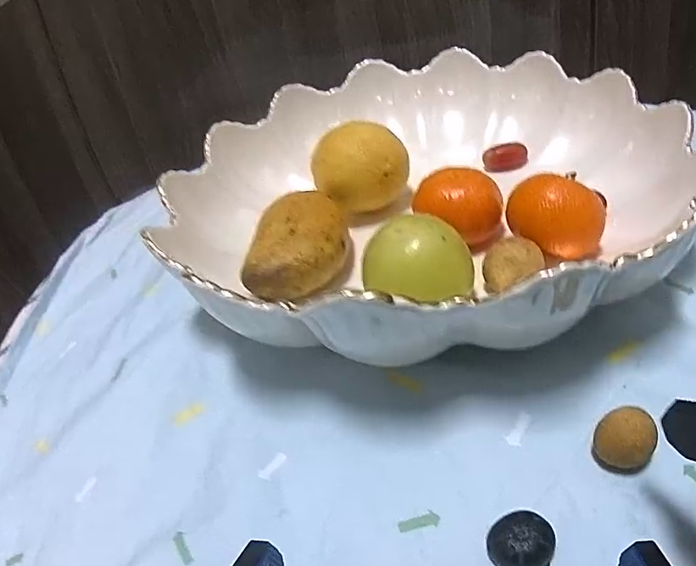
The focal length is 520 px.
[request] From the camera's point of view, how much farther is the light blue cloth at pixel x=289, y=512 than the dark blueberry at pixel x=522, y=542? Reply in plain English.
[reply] About 3.8 cm.
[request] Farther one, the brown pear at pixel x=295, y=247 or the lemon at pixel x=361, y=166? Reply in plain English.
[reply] The lemon, it's more distant.
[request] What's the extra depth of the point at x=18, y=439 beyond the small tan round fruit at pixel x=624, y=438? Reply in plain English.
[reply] Close to 8.9 cm.
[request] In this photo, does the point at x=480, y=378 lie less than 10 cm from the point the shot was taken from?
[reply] no
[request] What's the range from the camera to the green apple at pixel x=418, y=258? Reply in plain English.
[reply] Somewhere near 20.4 cm.
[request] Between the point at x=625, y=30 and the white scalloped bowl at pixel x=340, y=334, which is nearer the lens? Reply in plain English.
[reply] the white scalloped bowl at pixel x=340, y=334
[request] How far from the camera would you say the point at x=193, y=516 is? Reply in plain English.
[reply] Looks like 17.8 cm.
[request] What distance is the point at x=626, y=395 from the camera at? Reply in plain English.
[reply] It's about 17.6 cm away.
